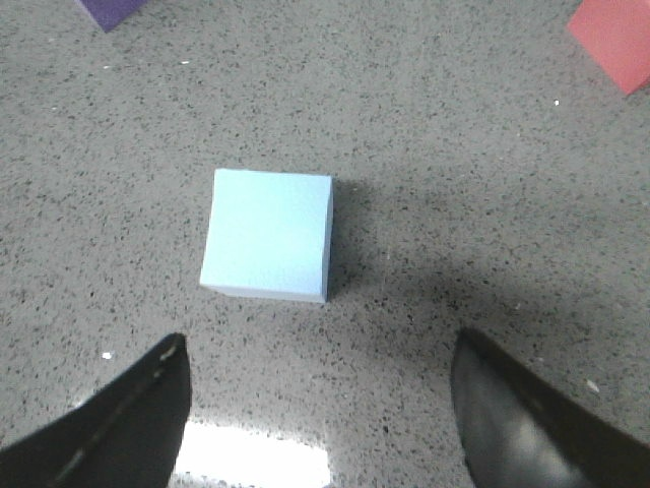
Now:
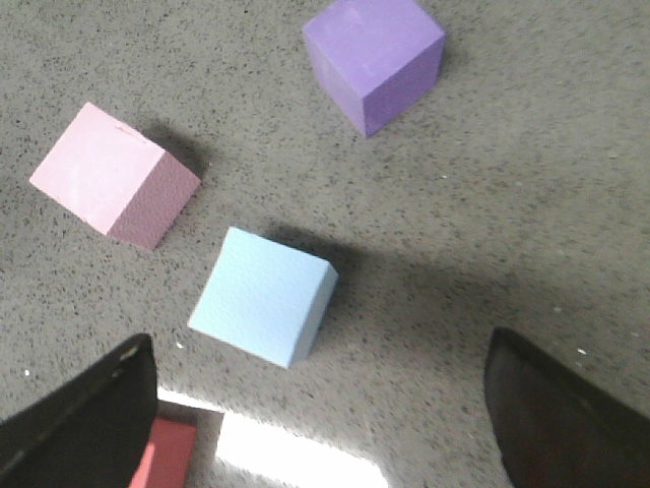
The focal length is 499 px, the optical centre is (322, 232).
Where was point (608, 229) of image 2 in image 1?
[330, 96]
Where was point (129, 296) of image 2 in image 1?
out of view
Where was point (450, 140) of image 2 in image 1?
[186, 29]
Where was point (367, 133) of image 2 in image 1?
[100, 25]
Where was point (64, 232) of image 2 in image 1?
out of view
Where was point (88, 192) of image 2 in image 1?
out of view
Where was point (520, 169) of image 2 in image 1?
[251, 50]
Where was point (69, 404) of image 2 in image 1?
on the gripper
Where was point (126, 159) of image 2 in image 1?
out of view
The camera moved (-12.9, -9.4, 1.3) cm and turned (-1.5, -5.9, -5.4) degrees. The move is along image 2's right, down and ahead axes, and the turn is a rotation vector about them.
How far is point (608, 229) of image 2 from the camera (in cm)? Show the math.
Same point in image 1: (330, 96)
Lens distortion: small
Corrected for the turn = (330, 96) rotated by (1.5, 5.9, 5.4) degrees = (395, 84)
Disparity in x = 395 − 608 = -213 px
Pixels from centre = 395 − 322 = 73 px
Depth = (focal length × move right − pixels from centre × move ahead) ÷ disparity = (499 × (-12.9) − 73 × 1.3) ÷ (-213) = (-6437.1 − 94.9) ÷ (-213) = -6532 ÷ (-213) = 30.7 cm
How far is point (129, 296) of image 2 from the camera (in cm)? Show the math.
Same point in image 1: out of view, so can't triangulate
Estimated depth ≈ 33.9 cm
